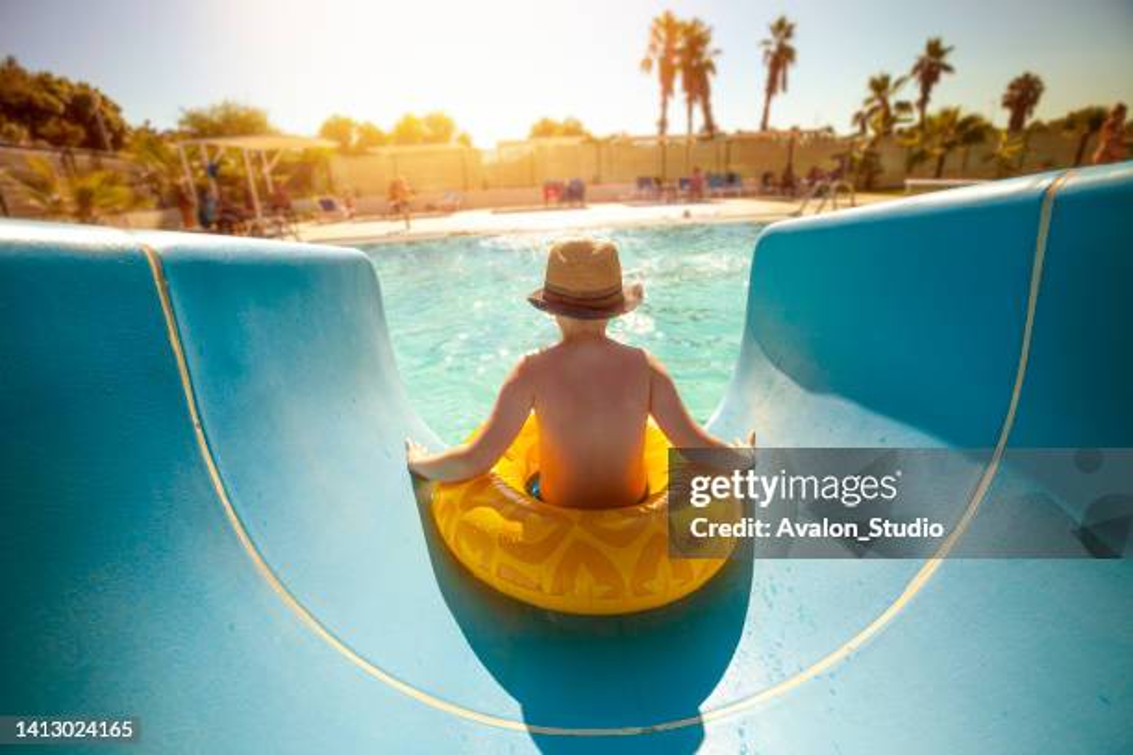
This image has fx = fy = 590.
The depth of the yellow inflatable ring is 1.35 m.
Looking through the camera, the straw hat is about 1.28 m away.
In camera coordinates, the boy has a depth of 1.31 m.
The camera sees pixel (1098, 428) at a depth of 1.25 m.
The distance between the lens and pixel (689, 646) is 1.36 m.
